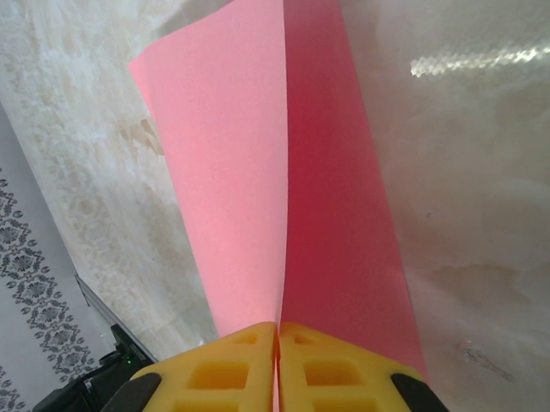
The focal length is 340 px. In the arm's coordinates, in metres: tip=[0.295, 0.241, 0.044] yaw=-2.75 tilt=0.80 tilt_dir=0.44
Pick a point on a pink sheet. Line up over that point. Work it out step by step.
Pink sheet: pixel (215, 81)
Where the gripper would land: (347, 282)
Offset right in the image ~ -0.064 m
Offset up in the image ~ 0.059 m
Image right, in the arm's axes = (cos(yaw), sin(yaw)) = (cos(-2.75), sin(-2.75)) = (-0.924, -0.382)
Image up, in the arm's axes = (-sin(yaw), cos(yaw)) = (0.382, -0.924)
Move = offset right * image right + offset up * image up = -0.064 * (-0.924, -0.382) + 0.059 * (0.382, -0.924) = (0.082, -0.030) m
New position = tip + move = (0.295, 0.241) + (0.082, -0.030) = (0.377, 0.211) m
Length of the move = sqrt(0.082**2 + (-0.030)**2) = 0.087 m
Lined up before moving (within 0.02 m)? 0.087 >= 0.02, so no
